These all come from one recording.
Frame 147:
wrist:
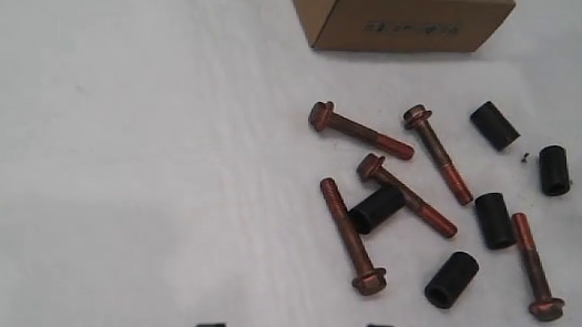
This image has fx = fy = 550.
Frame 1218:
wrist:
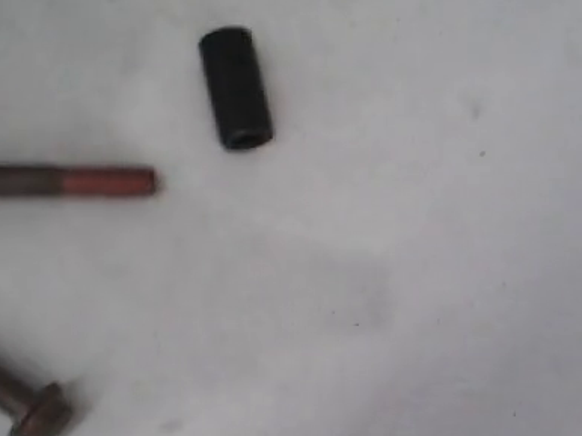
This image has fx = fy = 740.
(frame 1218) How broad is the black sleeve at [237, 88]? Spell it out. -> Two centimetres.
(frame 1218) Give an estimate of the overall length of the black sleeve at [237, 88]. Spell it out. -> Four centimetres.
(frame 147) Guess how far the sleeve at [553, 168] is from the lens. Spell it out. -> Forty centimetres.
